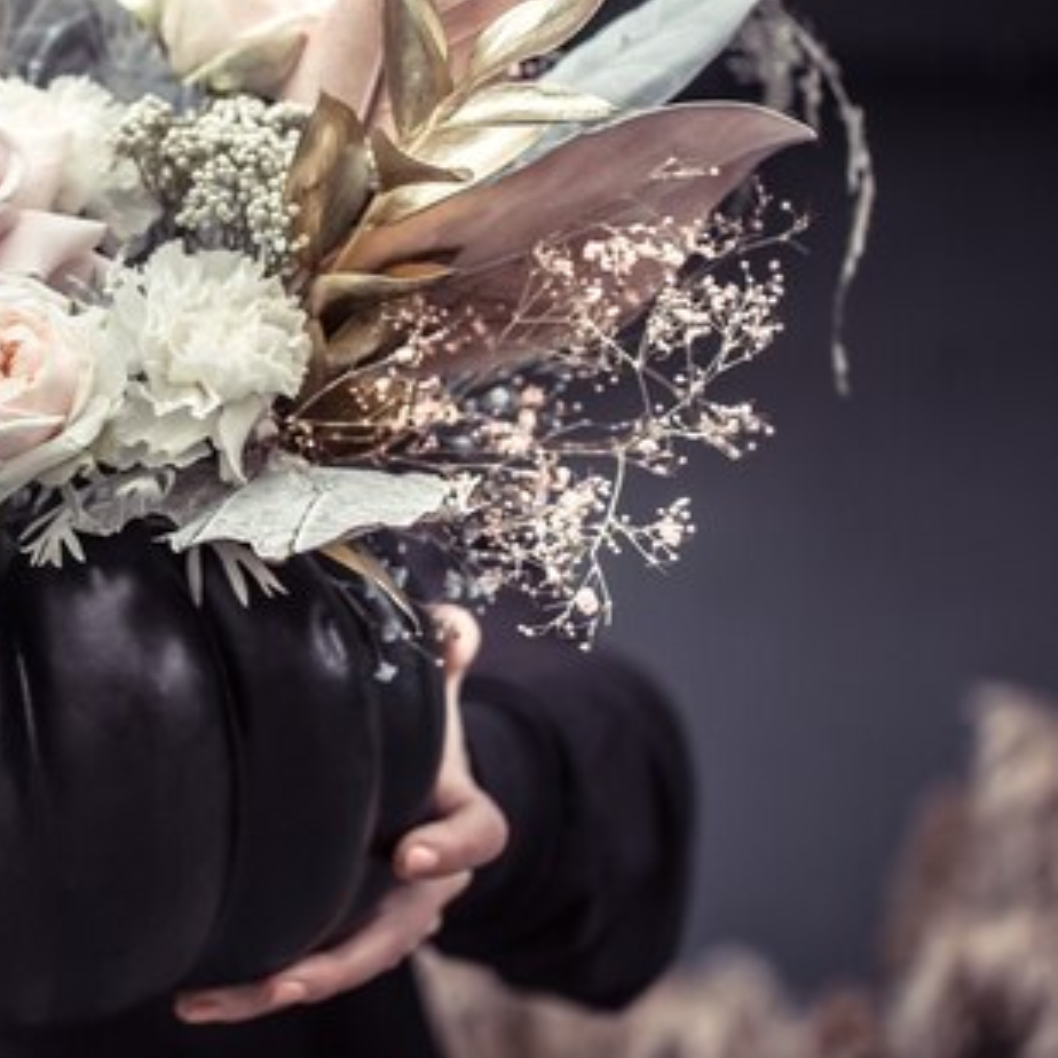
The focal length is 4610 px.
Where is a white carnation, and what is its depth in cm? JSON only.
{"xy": [200, 355], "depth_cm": 128.5}
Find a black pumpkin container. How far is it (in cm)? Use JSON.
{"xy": [12, 774], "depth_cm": 131.5}
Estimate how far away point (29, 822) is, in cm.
131.7
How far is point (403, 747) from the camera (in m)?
1.40
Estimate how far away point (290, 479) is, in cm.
130.9
